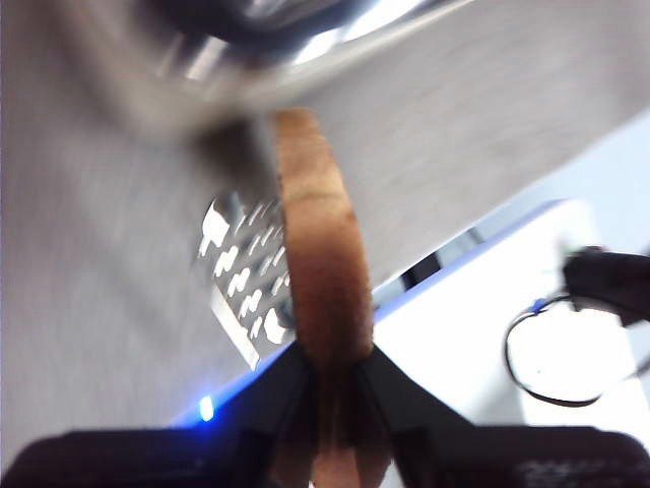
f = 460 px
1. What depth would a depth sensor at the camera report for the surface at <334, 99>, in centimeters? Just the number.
36.5
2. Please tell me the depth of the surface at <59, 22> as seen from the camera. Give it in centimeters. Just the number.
28.5
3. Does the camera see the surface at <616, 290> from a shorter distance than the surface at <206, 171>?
Nope
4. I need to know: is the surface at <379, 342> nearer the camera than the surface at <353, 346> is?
Nope
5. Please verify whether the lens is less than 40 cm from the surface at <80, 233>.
Yep
